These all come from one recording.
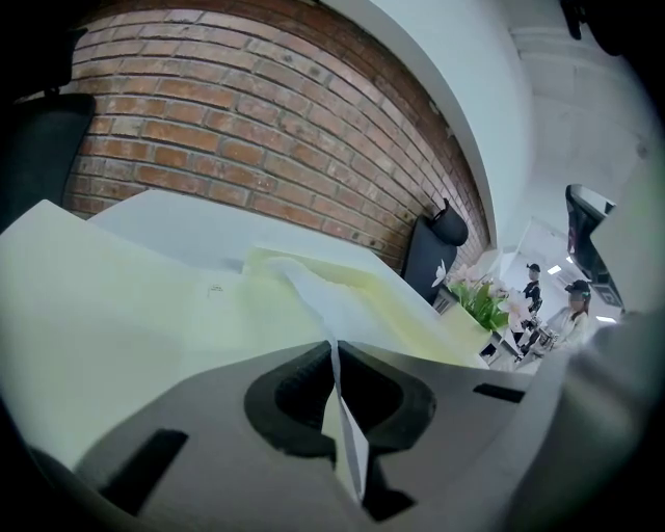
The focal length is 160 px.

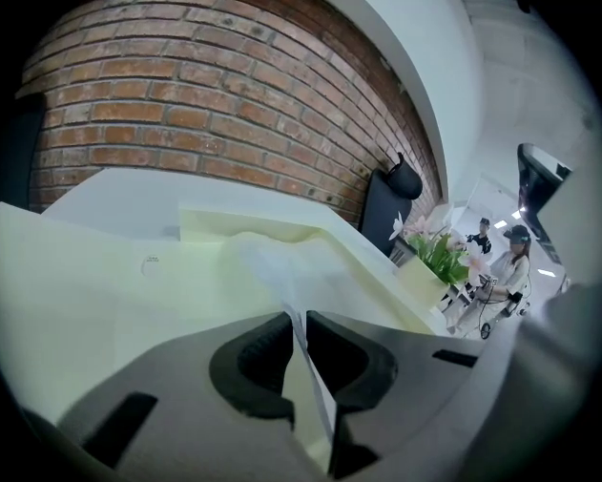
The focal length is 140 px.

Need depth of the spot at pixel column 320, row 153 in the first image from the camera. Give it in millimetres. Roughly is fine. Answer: 407 mm.
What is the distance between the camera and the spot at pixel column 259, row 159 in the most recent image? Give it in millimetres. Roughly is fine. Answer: 406 mm.
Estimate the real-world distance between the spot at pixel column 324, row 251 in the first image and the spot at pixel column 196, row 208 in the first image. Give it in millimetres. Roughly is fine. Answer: 347 mm.
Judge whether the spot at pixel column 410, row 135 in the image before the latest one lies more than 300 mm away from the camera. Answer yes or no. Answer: Yes.
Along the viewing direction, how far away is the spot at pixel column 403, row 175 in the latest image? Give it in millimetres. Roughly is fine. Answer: 574 mm.
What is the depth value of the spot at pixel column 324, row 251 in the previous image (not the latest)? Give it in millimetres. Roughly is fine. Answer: 424 mm.
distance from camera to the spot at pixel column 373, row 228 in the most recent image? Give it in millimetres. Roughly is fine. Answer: 679 mm.
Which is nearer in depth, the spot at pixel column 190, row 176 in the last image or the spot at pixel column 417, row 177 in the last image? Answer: The spot at pixel column 190, row 176 in the last image.
